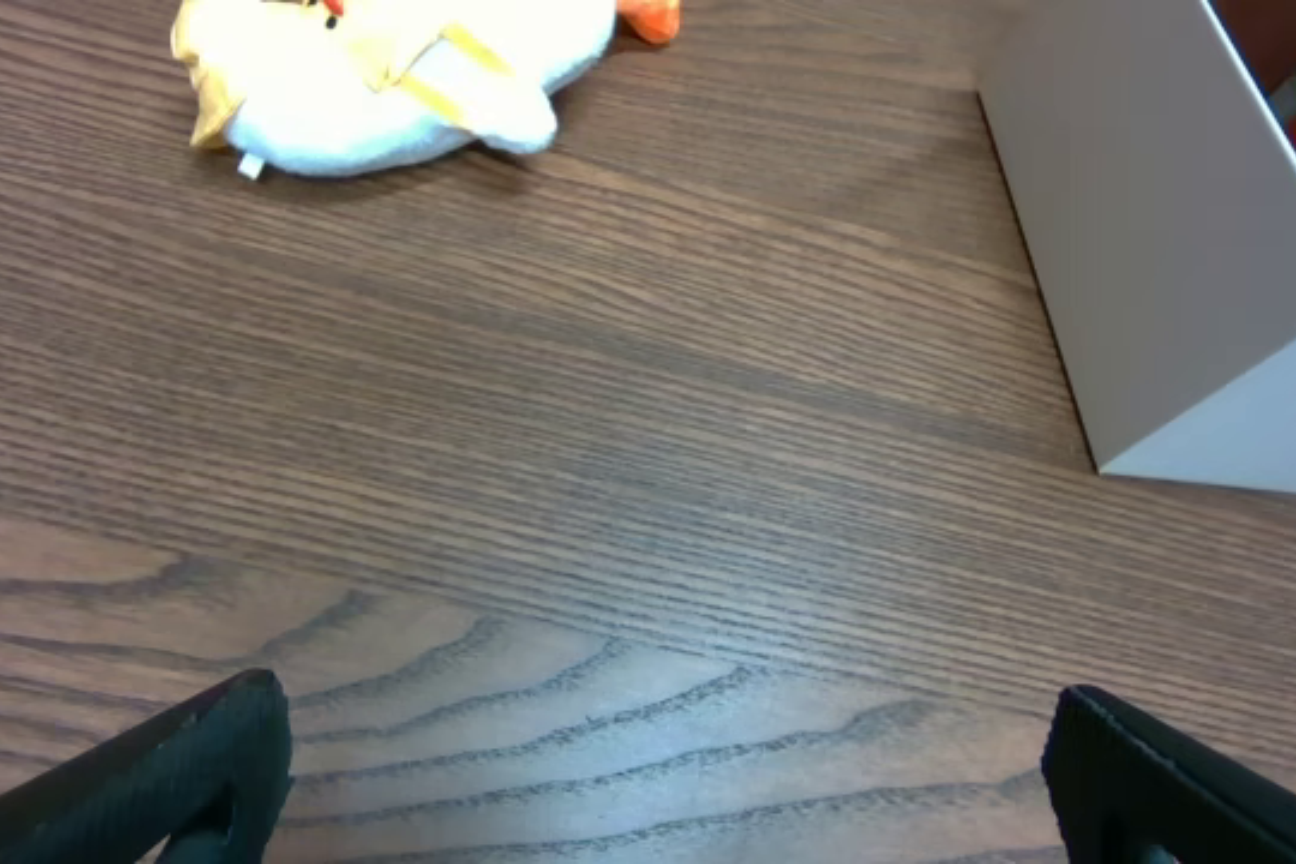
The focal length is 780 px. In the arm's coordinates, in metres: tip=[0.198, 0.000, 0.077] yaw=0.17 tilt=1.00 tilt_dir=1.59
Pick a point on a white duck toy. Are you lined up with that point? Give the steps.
White duck toy: at (346, 85)
Where the gripper would land, going straight down: (577, 785)
Gap right in the picture ≈ -0.080 m
Gap up in the picture ≈ 0.171 m
Picture right, in the arm's axes = (cos(yaw), sin(yaw)) = (cos(0.17), sin(0.17)) = (0.986, 0.169)
Picture up, in the arm's axes = (-sin(yaw), cos(yaw)) = (-0.169, 0.986)
Move = gap right × picture right + gap up × picture up = -0.080 × (0.986, 0.169) + 0.171 × (-0.169, 0.986) = (-0.108, 0.155) m
Goal = tip + move = (0.198, 0.000) + (-0.108, 0.155) = (0.090, 0.155) m
Length of the move = √((-0.108)² + 0.155²) = 0.189 m
Lined up (within 0.02 m)? 0.189 ≥ 0.02, so no
